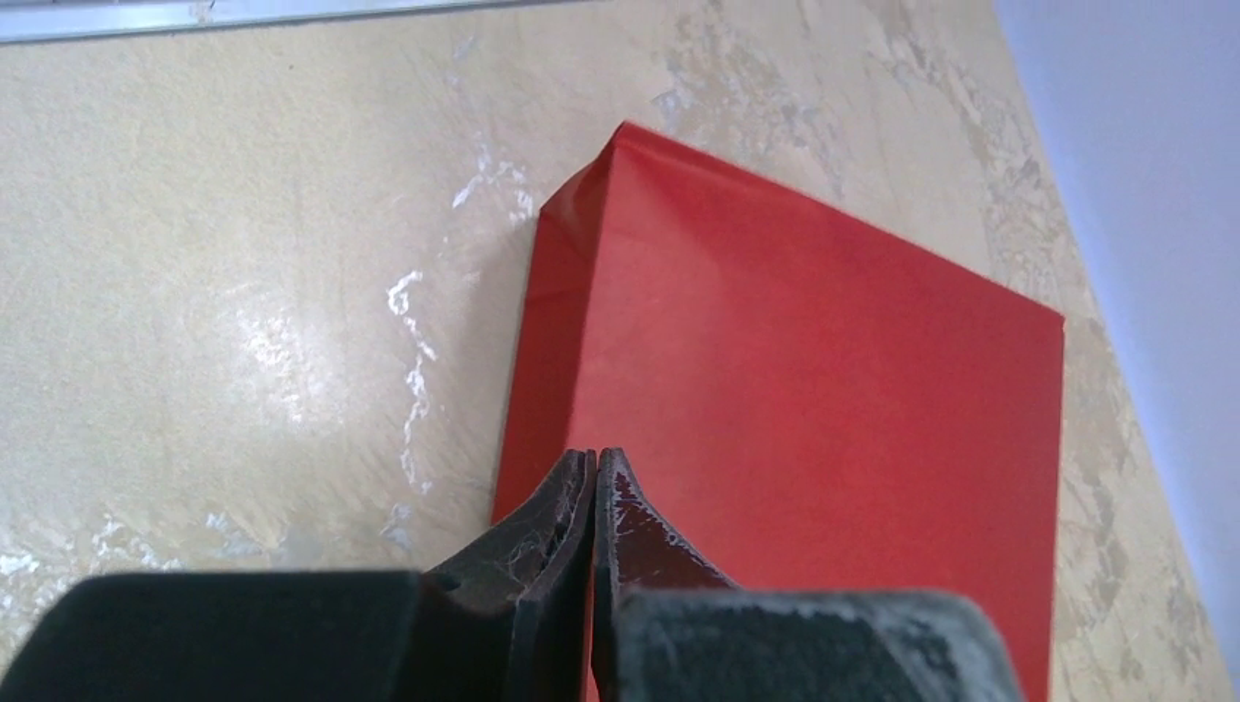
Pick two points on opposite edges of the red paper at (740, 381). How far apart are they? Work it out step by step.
Real size ≈ 24.3 cm
Edge pixels: (525, 308), (1057, 489)
Apparent size = √((1057 - 525)² + (489 - 308)²) = 562 px
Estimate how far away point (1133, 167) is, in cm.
44.4
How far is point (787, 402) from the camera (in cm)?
22.3
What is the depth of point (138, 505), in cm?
19.2
